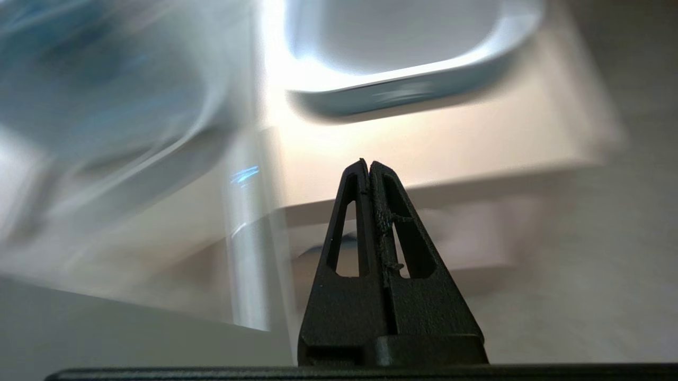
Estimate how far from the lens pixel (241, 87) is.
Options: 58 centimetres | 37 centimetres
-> 58 centimetres
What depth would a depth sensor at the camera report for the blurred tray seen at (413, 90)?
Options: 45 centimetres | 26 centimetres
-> 45 centimetres
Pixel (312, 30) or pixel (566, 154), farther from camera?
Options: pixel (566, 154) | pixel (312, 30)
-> pixel (312, 30)
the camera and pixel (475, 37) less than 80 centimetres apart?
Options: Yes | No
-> Yes
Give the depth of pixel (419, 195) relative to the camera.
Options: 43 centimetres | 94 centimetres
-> 43 centimetres
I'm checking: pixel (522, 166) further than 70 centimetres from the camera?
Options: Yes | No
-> No
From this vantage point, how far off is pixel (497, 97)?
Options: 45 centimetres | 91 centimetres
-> 45 centimetres
